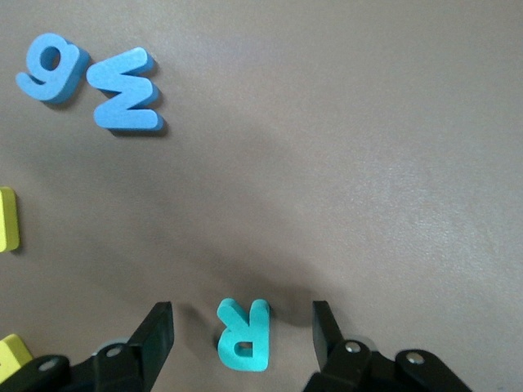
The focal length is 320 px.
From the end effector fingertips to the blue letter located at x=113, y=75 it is 5 inches.
